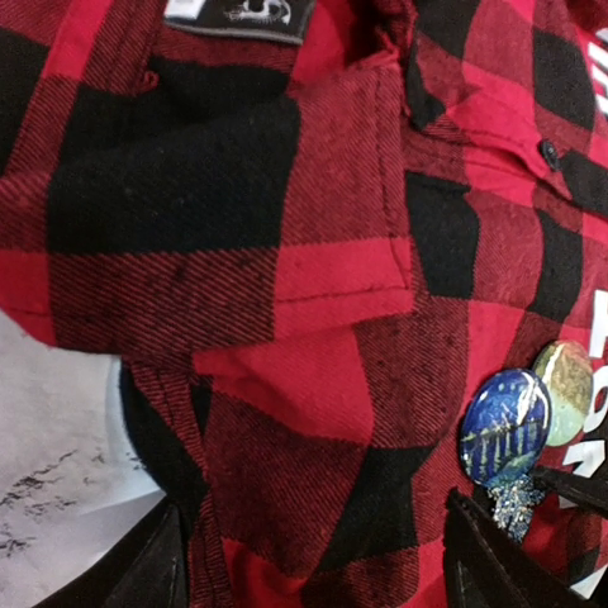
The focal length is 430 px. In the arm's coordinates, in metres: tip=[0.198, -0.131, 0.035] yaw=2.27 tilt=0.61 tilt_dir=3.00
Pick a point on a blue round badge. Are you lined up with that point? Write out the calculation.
Blue round badge: pixel (506, 424)
Spot straight below the gripper: (317, 520)
Error right in the image ≈ 0.076 m
Error up in the image ≈ 0.008 m
Image right, in the arm's axes = (cos(yaw), sin(yaw)) = (cos(2.27), sin(2.27)) = (-0.644, 0.765)
Image up, in the arm's axes = (-sin(yaw), cos(yaw)) = (-0.765, -0.644)
Move = error right × image right + error up × image up = 0.076 × (-0.644, 0.765) + 0.008 × (-0.765, -0.644) = (-0.055, 0.053) m
New position = tip + move = (0.198, -0.131) + (-0.055, 0.053) = (0.143, -0.078) m
Length of the move = √((-0.055)² + 0.053²) = 0.076 m
Lined up (within 0.02 m)? 0.076 ≥ 0.02, so no
